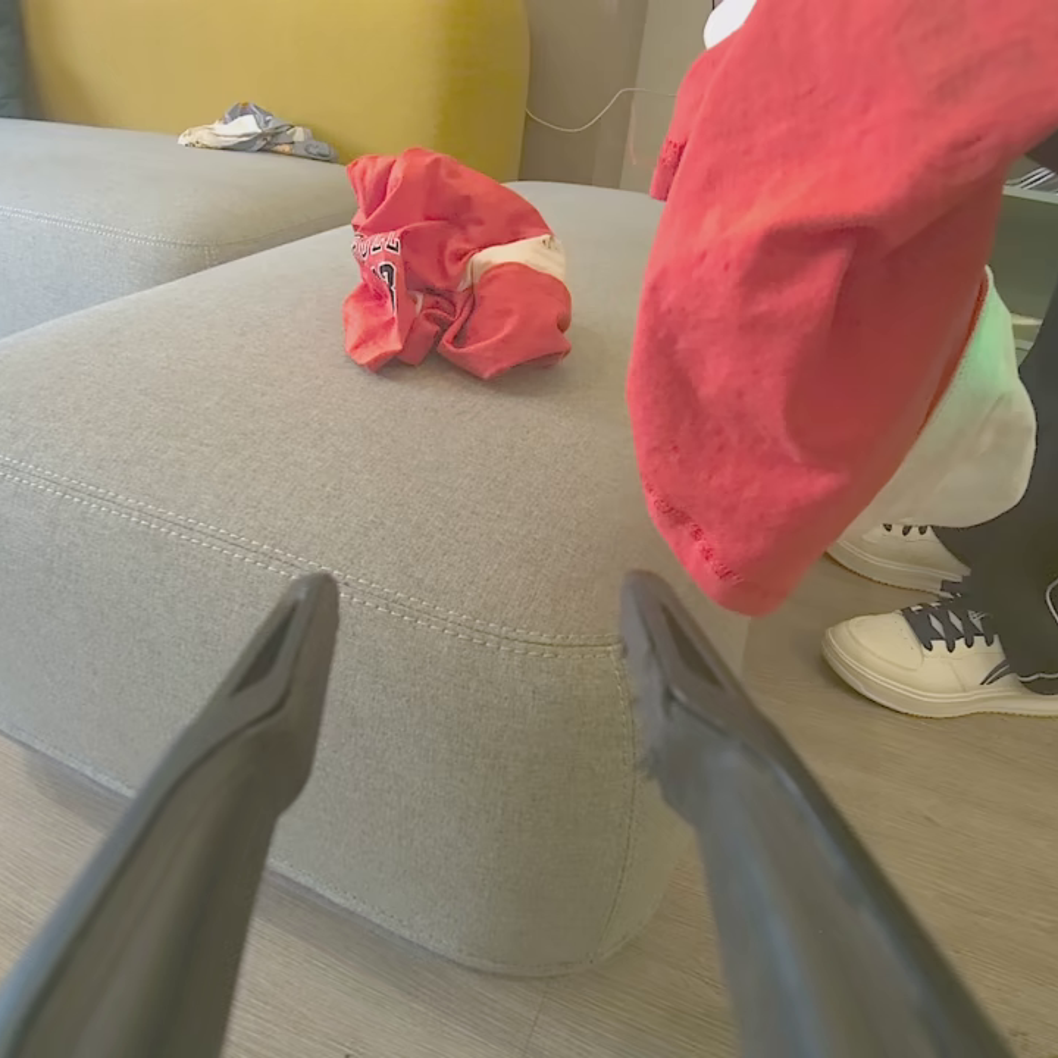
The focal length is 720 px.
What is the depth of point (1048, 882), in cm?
60.5
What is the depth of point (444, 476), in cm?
37.3
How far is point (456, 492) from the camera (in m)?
0.366
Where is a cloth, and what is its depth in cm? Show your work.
Pixel: (462, 291)
Opposite edges: (357, 260), (564, 267)
Size in pixels = √((564 - 357)² + (267 - 260)²) = 207 px
True size ≈ 12.9 cm
Depth = focal length · true size / size in pixels = 720 · 12.9 / 207 = 44.9 cm
